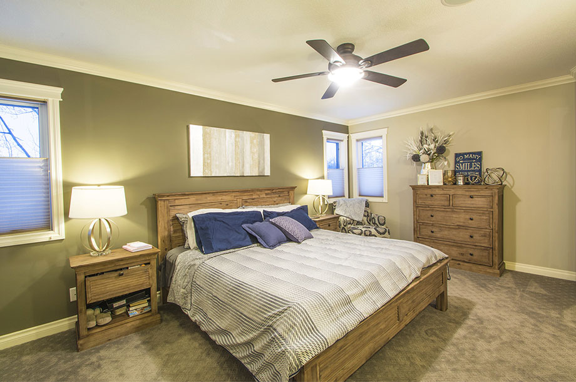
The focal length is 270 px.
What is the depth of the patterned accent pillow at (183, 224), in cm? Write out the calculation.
Endpoints: (179, 213), (188, 248)
Actual span ≈ 42.2 cm
Apparent span = √((188 − 179)² + (248 − 213)²) = 36 px
Depth = focal length × actual span ÷ apparent span = 270 × 42.2 ÷ 36 = 316.5 cm
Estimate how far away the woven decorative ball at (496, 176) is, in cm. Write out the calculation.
Endpoints: (483, 175), (507, 175)
Actual span ≈ 35.9 cm
Apparent span = 507 − 483 = 24 px
Depth = focal length × actual span ÷ apparent span = 270 × 35.9 ÷ 24 = 403.9 cm
